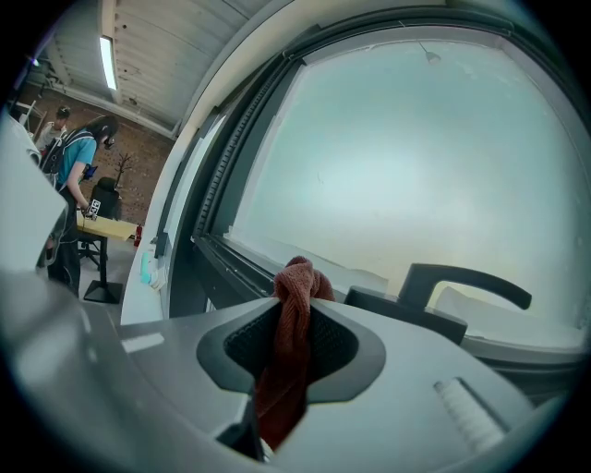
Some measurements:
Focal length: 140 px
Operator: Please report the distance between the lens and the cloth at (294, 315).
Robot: It's roughly 8.4 centimetres from the lens.
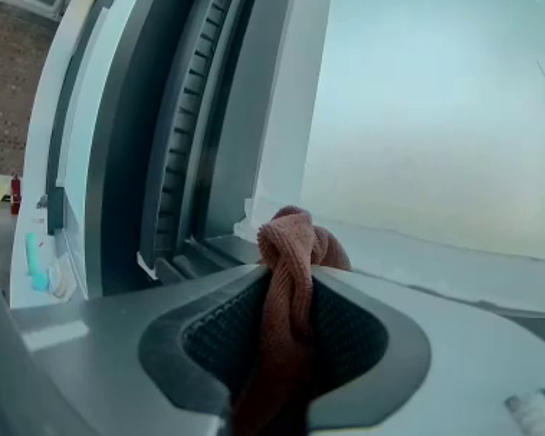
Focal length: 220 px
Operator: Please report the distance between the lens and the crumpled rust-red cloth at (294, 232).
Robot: It's roughly 10.6 centimetres from the lens.
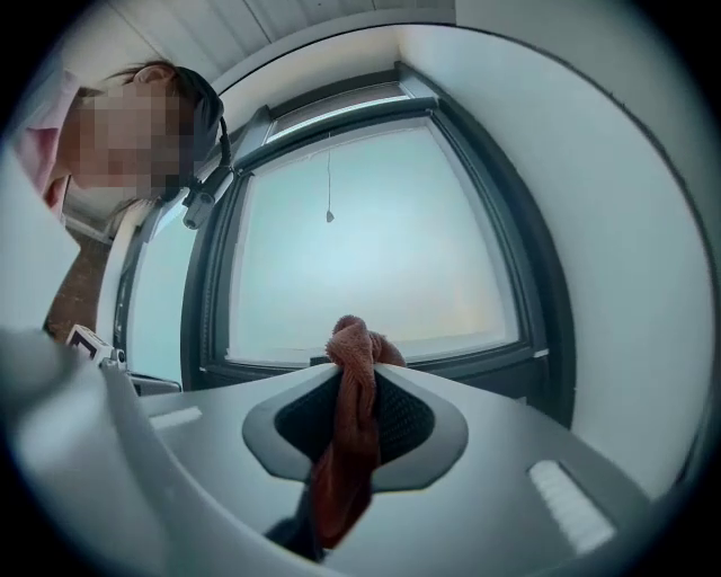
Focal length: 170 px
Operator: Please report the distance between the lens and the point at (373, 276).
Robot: It's roughly 40.5 centimetres from the lens.
